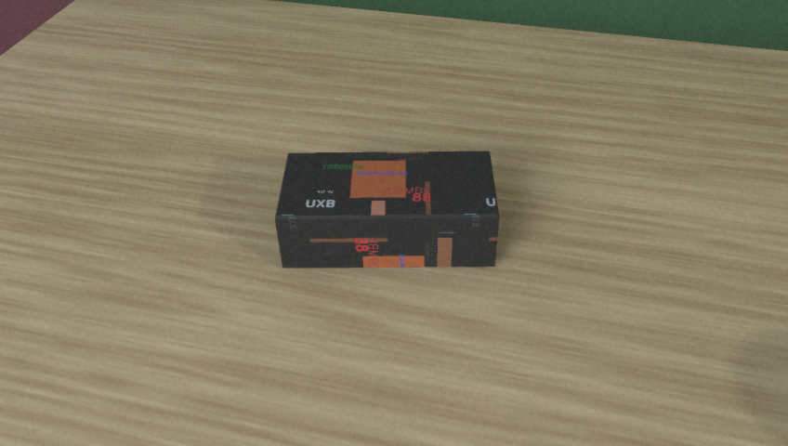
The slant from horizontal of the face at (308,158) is 0 deg.
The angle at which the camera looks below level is 41 deg.
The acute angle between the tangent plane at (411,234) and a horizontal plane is 90 deg.
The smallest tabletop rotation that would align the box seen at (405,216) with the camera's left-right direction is 1 deg.
